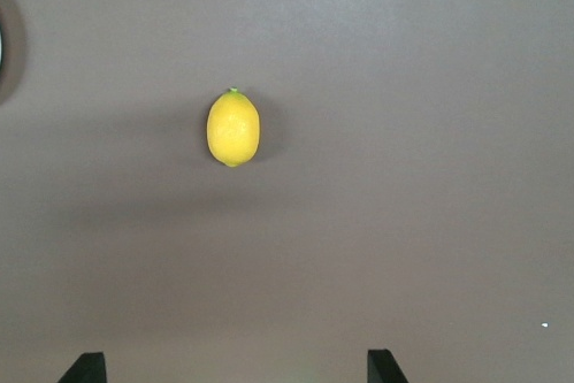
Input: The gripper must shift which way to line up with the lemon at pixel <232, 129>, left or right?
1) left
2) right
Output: 1
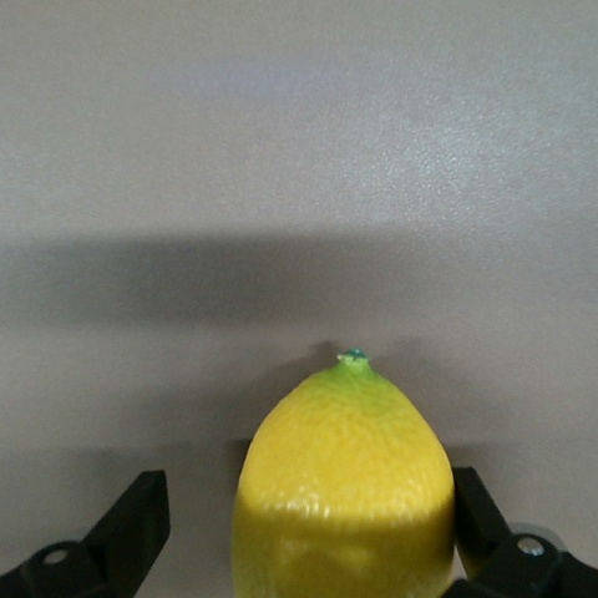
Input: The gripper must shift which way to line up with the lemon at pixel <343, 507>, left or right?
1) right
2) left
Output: 1
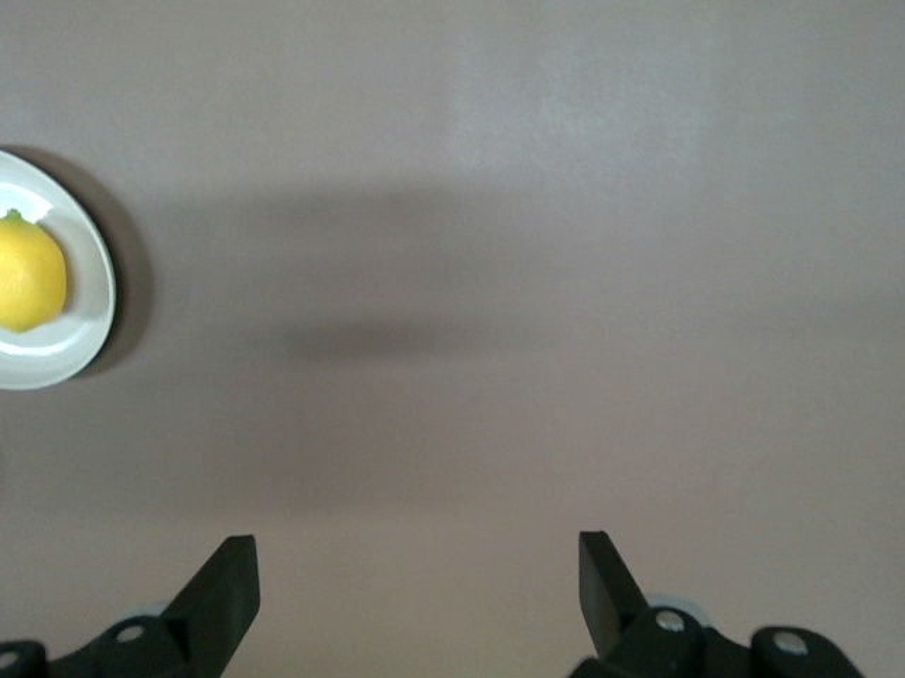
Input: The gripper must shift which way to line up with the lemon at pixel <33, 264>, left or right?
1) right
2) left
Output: 2
